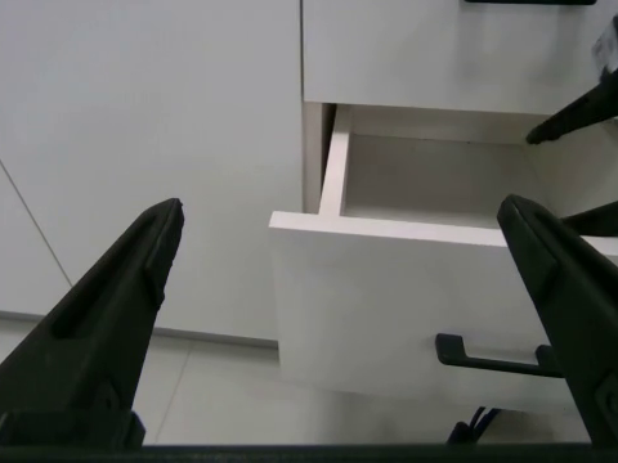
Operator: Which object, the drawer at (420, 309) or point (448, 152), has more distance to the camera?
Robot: point (448, 152)
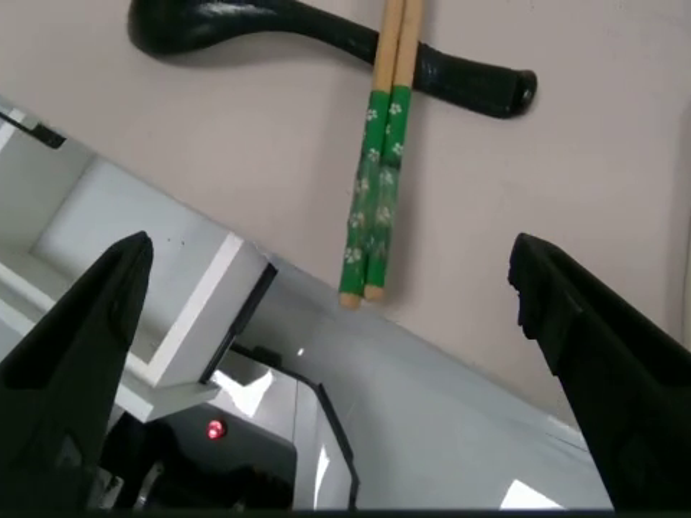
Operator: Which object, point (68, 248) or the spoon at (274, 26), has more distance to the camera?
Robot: point (68, 248)
